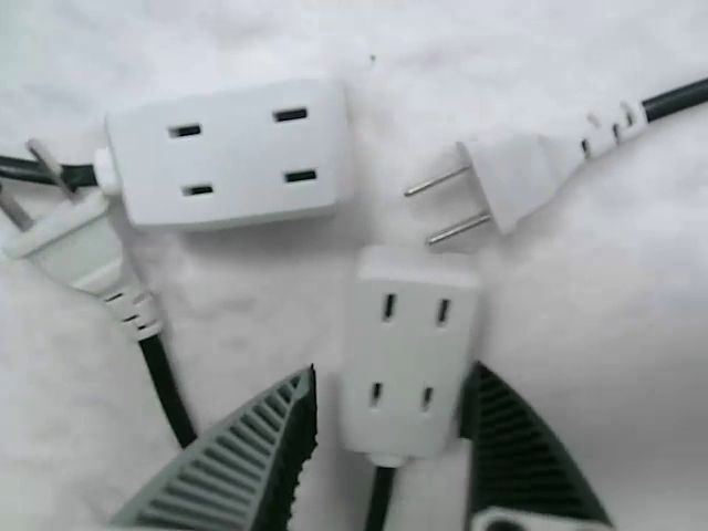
How wide does the white two-socket outlet measure?
=> ~0.031 meters
What's the straight distance from the loose two-prong plug at [505, 183] over to the white two-socket outlet at [406, 332]?
=> ~0.039 meters
Looking at this photo, what's the depth of the wider outlet block?
=> ~0.097 meters
